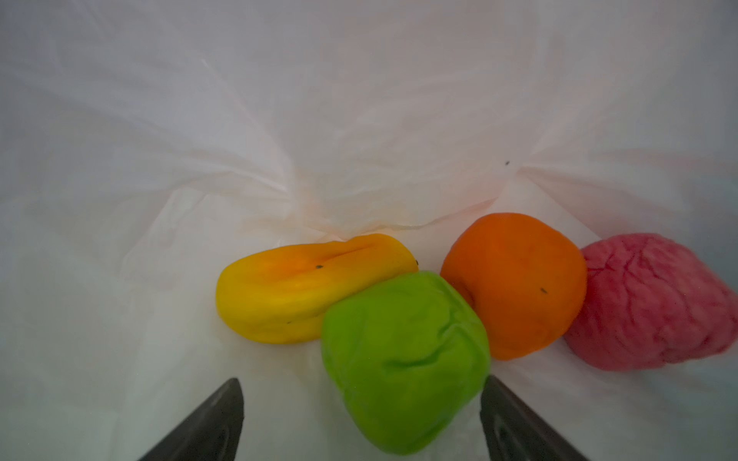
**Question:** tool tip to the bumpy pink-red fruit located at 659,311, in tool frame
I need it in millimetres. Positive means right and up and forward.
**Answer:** (147, 4, 36)

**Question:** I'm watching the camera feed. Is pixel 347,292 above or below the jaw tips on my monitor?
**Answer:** above

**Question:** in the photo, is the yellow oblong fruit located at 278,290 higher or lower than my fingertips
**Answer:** higher

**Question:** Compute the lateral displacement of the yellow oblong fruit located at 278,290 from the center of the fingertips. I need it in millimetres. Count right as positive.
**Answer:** -47

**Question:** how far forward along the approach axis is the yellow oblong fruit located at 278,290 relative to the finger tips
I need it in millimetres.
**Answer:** 62

